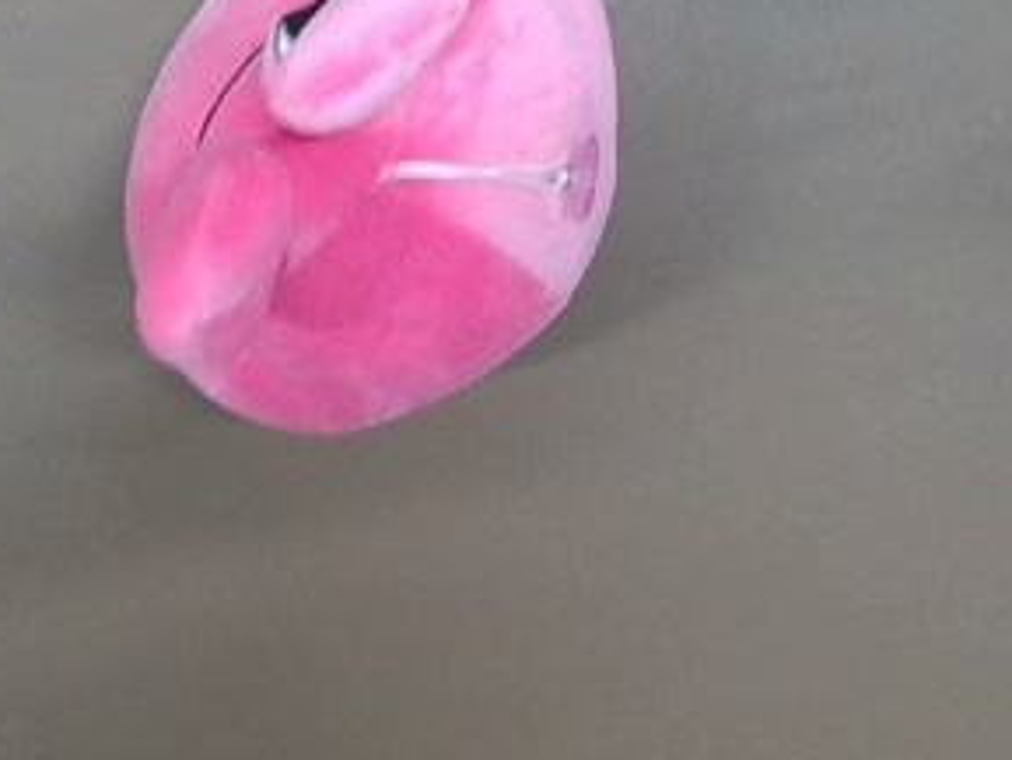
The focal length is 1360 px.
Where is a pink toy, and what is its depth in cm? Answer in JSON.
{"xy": [369, 162], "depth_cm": 37.3}
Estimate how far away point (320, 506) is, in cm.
56.0
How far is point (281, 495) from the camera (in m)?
0.560
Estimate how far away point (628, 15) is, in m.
0.508
